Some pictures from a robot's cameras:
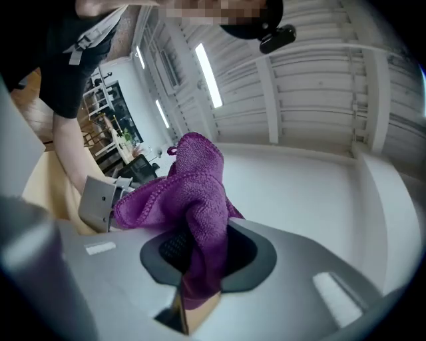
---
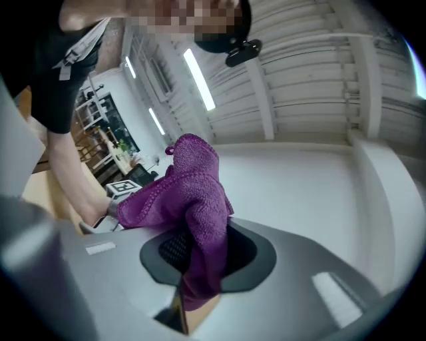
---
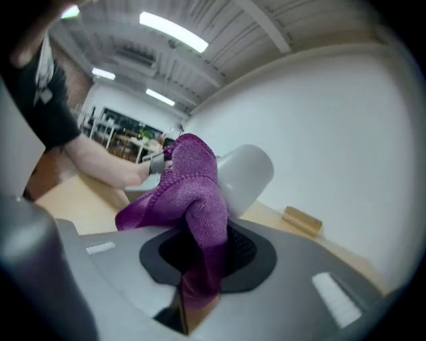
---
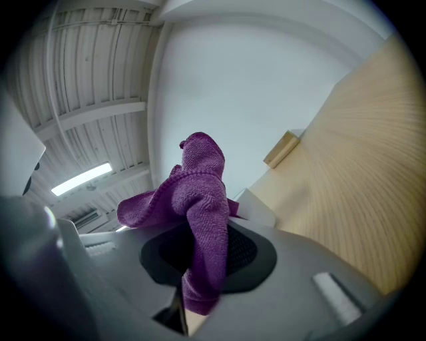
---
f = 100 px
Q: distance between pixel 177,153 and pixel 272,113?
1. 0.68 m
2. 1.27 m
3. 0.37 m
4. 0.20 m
2
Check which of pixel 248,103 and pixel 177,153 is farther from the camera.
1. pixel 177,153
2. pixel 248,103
1
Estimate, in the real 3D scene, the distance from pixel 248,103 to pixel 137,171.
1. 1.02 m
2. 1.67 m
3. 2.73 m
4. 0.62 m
3
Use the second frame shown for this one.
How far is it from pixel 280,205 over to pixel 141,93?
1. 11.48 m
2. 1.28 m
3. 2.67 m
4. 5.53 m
4
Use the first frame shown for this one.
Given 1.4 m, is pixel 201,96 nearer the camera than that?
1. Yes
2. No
2
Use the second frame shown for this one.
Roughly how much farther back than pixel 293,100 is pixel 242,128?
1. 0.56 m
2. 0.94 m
2
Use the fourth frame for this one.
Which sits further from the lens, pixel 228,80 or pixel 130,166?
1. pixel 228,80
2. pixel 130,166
2
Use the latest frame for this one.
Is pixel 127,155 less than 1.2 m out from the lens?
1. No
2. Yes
1
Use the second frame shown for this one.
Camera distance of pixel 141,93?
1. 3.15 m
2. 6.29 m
1
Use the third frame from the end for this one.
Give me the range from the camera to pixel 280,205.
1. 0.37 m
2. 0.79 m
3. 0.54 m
2
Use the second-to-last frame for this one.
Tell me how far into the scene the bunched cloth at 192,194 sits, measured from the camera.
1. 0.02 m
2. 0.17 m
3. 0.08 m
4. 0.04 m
3
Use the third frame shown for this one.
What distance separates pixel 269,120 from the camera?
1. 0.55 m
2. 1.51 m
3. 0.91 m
3
